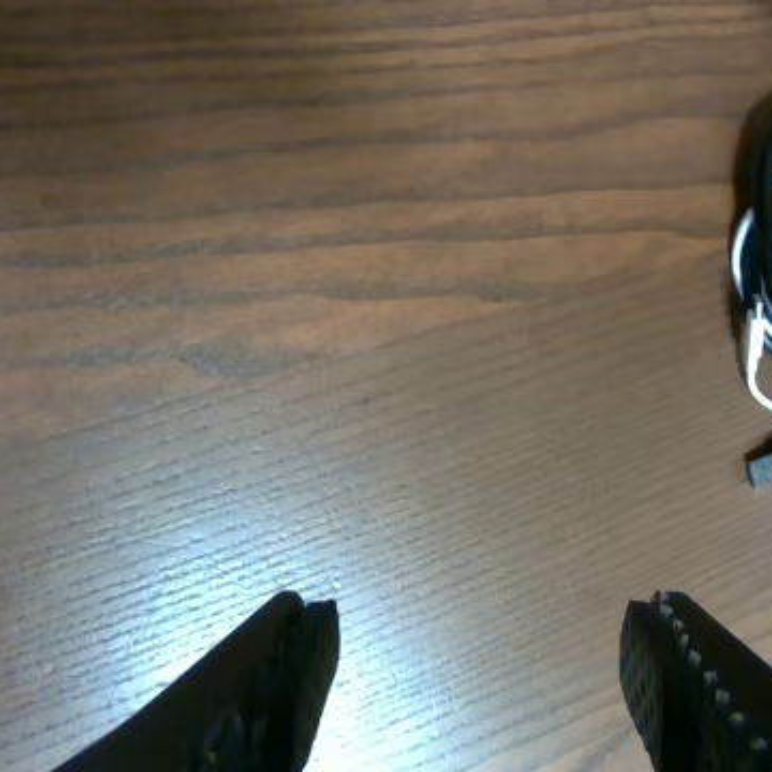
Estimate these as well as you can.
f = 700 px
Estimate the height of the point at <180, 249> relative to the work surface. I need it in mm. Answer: 0 mm.
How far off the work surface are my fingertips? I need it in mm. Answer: 133 mm.
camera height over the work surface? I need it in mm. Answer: 214 mm.
